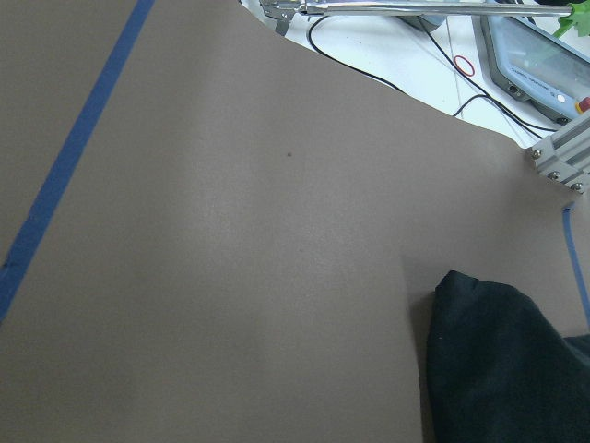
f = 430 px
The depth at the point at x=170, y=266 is 8.7 inches.
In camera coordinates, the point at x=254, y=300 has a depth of 9.1 inches.
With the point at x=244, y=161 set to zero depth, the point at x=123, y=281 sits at -2.6 inches.
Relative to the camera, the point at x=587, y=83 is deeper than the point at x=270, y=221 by 21.6 inches.
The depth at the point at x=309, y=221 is 10.7 inches.
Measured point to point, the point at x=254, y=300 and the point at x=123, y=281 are 2.7 inches apart.
